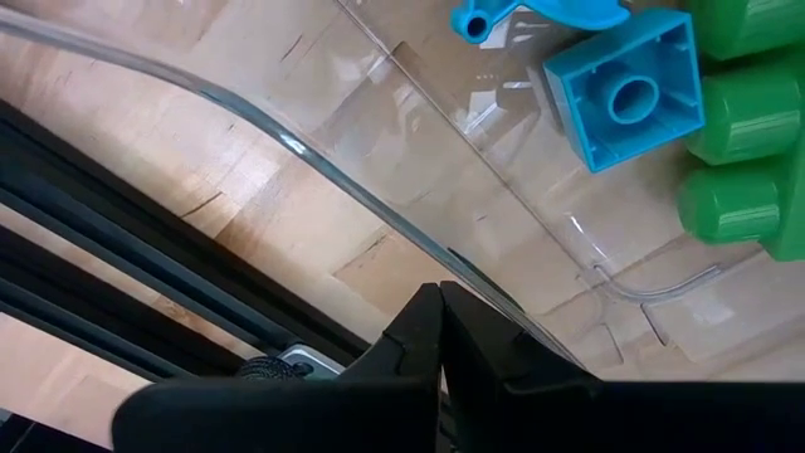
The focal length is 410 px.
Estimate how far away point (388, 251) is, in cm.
16.6
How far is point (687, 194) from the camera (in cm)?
13.7
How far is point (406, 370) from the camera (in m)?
0.060
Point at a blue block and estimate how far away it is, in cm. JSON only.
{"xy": [624, 83], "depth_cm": 11.4}
